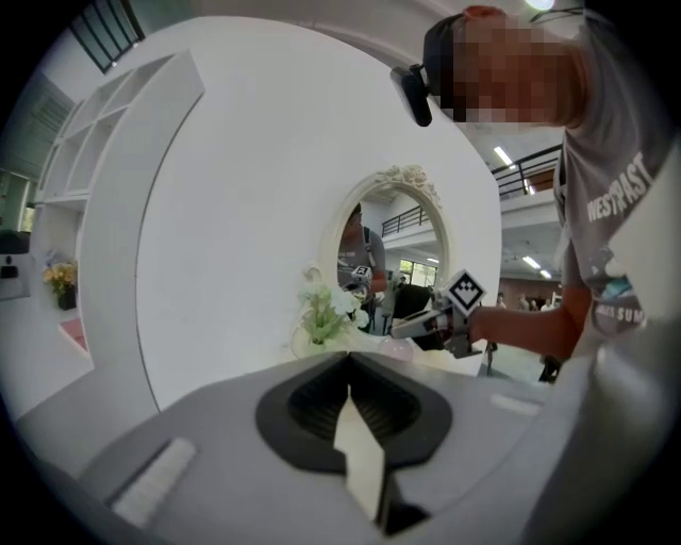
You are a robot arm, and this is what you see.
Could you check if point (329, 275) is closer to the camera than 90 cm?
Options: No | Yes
Yes

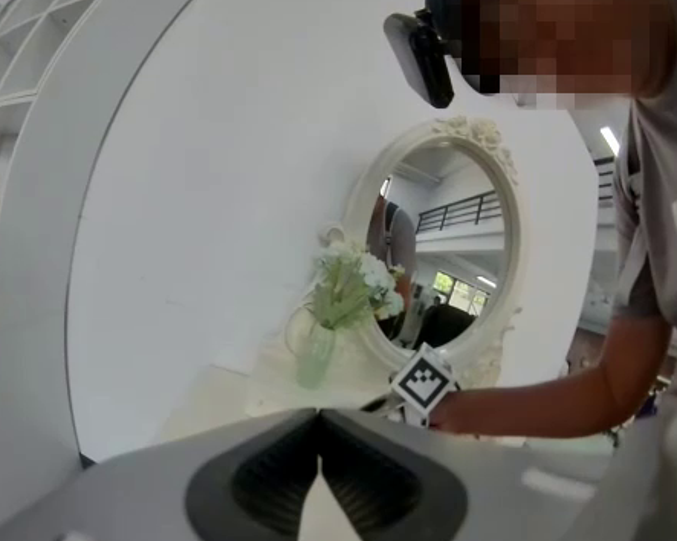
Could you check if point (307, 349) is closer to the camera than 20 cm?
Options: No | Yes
No

